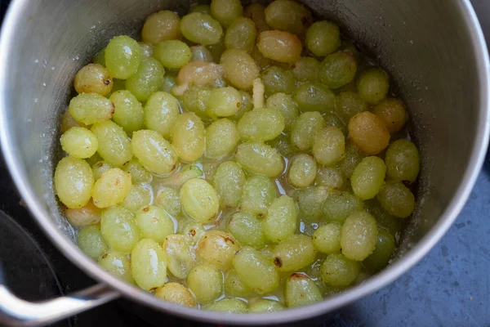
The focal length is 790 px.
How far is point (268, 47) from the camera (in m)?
0.387
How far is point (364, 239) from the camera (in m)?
0.340
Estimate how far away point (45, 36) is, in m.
0.347
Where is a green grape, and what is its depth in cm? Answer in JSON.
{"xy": [149, 265], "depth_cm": 33.2}
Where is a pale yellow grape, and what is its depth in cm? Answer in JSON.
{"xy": [73, 181], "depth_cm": 34.9}
